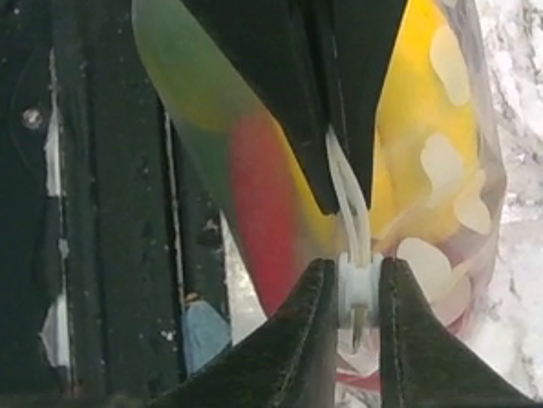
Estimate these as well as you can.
the spot at (287, 392) camera distance = 3.3 inches
d(the spot at (340, 394), the spot at (200, 10)) = 12.0 inches
depth to the spot at (200, 10) = 4.8 inches
dist the spot at (48, 198) to the spot at (103, 37) = 4.0 inches
depth to the spot at (340, 394) = 15.3 inches
